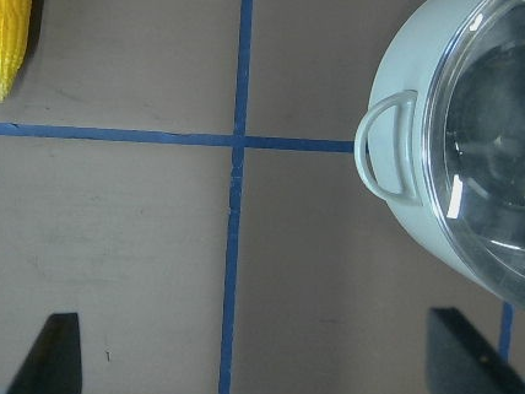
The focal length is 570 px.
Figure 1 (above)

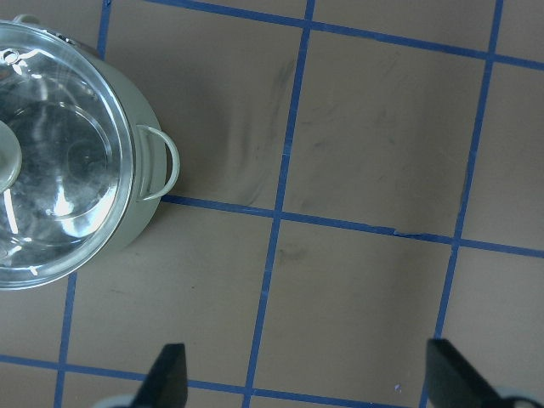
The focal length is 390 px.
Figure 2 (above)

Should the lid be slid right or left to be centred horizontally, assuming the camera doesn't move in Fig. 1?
left
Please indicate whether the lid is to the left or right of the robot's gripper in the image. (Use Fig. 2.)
left
